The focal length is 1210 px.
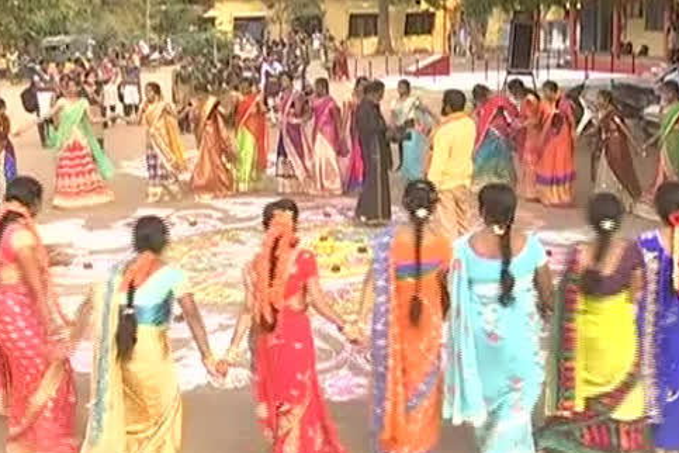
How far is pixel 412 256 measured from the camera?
5339mm

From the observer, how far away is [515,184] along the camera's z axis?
13.1 m

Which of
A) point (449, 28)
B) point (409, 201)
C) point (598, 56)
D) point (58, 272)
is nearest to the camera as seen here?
point (409, 201)

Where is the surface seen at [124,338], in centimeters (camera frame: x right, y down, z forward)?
(-90, 47, 502)

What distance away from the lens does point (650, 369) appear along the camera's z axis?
18.2ft

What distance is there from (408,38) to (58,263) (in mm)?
47256

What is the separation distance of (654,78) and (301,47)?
65.9ft

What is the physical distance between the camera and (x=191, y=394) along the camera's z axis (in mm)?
6909

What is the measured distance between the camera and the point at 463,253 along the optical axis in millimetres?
5304

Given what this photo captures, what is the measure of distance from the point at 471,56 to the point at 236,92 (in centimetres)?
2758

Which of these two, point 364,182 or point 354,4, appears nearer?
point 364,182

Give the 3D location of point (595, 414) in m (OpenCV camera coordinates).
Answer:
(1.18, 0.86, 5.58)

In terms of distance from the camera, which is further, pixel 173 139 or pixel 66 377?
pixel 173 139

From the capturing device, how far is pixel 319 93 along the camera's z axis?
13.2 m

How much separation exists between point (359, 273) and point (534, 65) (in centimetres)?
1859

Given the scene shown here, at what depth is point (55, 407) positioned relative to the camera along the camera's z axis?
571 cm

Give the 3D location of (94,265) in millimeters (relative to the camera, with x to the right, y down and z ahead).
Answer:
(-2067, 327, 10176)

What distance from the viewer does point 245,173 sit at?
13732mm

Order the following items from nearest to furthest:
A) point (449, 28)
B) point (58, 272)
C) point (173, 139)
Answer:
point (58, 272) < point (173, 139) < point (449, 28)

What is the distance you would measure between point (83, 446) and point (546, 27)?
34138mm

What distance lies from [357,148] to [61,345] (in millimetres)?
7770

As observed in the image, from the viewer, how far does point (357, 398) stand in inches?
266
